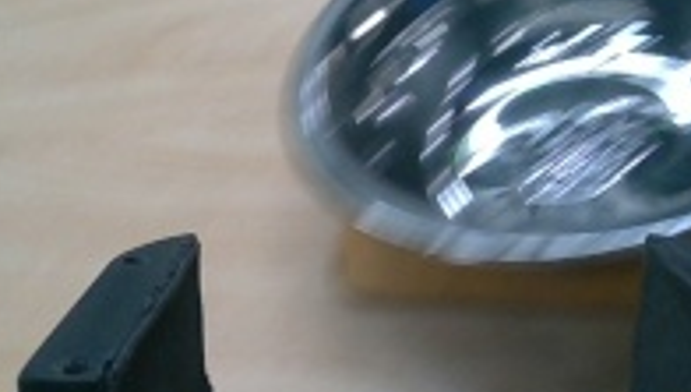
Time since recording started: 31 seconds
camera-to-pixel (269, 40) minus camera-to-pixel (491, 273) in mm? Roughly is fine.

115 mm

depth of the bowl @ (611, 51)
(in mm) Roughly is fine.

214 mm

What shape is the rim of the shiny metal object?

Round

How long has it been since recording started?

It has been 31 seconds since recording started.

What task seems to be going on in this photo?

A gripper seems to be handling or approaching a shiny metal bowl near an orange-brown object.

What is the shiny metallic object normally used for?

It looks like a bowl, which is normally used for holding or mixing food.

